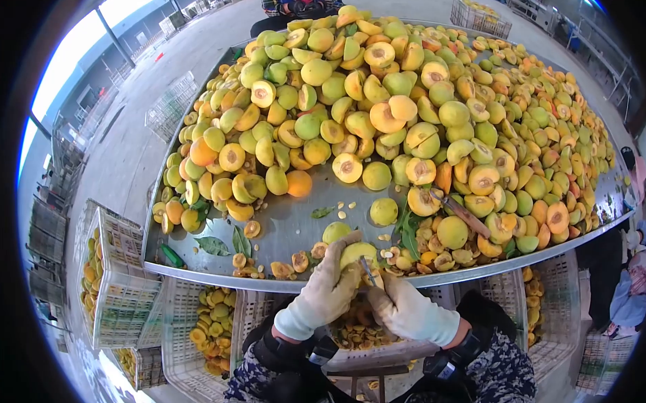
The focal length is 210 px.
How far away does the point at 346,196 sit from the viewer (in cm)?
43.7

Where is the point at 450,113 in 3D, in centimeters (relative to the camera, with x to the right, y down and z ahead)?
(23.4, -16.7, 31.8)

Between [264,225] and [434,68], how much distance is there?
49.4cm

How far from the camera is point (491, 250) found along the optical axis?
290 millimetres

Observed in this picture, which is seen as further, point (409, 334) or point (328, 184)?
point (328, 184)

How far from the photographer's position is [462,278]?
290mm

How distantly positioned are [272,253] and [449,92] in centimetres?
48.9

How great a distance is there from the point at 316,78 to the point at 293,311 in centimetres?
42.0

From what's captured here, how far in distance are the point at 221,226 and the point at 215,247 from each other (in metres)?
0.051

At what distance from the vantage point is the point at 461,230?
1.052 feet

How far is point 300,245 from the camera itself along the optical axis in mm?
415

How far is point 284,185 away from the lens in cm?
42.8

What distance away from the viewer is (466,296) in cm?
47.8

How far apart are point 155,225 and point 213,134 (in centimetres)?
36.7

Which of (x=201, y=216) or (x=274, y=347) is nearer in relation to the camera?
(x=274, y=347)

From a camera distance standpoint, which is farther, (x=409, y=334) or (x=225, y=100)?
(x=225, y=100)

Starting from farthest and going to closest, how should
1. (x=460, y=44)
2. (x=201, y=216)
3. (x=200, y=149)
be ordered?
(x=460, y=44), (x=201, y=216), (x=200, y=149)

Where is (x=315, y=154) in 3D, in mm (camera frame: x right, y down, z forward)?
(-16, -97, 437)

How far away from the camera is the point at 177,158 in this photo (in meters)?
0.536

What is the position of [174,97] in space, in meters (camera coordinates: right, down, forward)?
(-1.155, -0.787, 1.175)

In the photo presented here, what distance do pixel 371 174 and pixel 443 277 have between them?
239mm

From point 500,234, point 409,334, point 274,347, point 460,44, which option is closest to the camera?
point 409,334

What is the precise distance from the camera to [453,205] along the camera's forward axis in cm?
33.7
